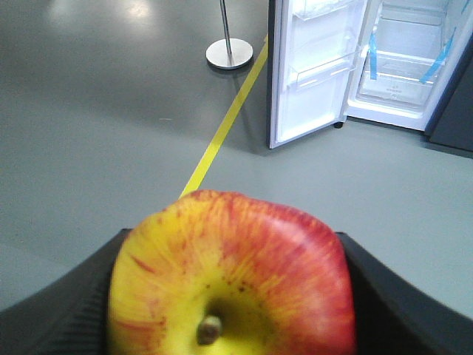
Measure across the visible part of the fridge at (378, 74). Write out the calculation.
True size ≈ 73.1 cm
Opposite edges: (267, 74), (452, 74)
Apparent size = 452 - 267 = 185 px
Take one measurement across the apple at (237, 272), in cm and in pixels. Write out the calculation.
True size ≈ 5.9 cm
Opposite edges: (112, 272), (348, 272)
Apparent size = 348 - 112 = 236 px
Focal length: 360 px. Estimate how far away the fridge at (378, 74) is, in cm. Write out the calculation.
Distance from the camera = focal length · true size / apparent size = 360 · 73.1 / 185 = 142.2 cm
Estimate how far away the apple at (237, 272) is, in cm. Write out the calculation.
Distance from the camera = focal length · true size / apparent size = 360 · 5.9 / 236 = 9.0 cm
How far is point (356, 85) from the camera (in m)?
1.603
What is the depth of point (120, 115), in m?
1.890
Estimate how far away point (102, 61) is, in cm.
221.2
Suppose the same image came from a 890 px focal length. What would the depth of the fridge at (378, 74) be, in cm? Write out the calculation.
Distance from the camera = focal length · true size / apparent size = 890 · 73.1 / 185 = 351.7 cm
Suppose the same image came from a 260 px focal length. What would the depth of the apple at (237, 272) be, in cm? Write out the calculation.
Distance from the camera = focal length · true size / apparent size = 260 · 5.9 / 236 = 6.5 cm
